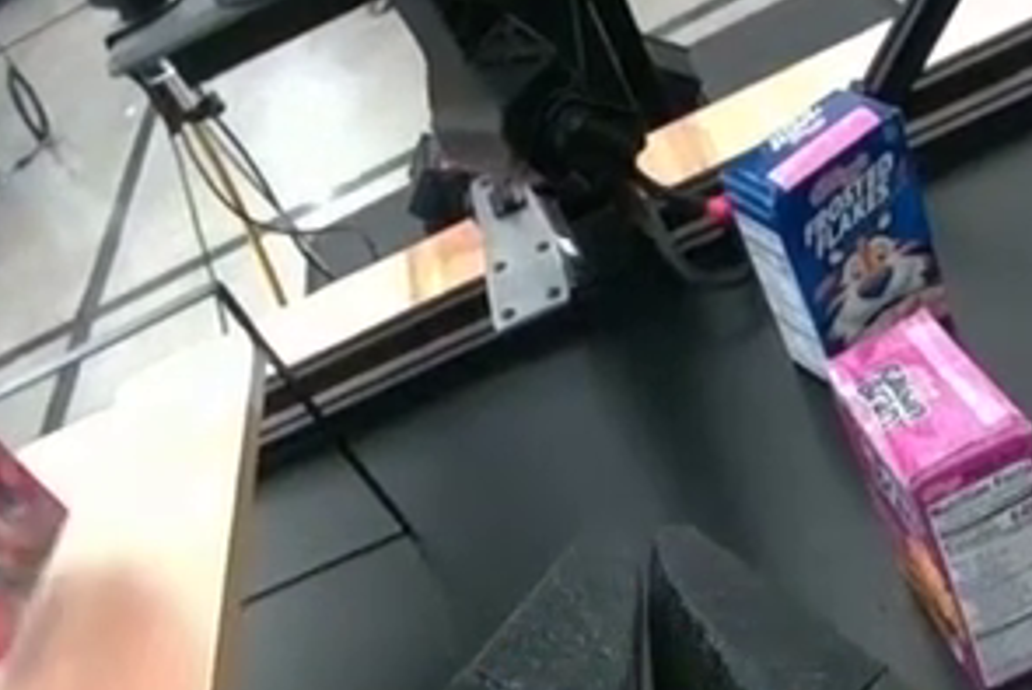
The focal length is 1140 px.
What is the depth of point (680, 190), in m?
0.674
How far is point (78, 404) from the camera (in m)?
2.694
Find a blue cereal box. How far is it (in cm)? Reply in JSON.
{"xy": [827, 194], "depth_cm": 49.0}
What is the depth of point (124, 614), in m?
0.422
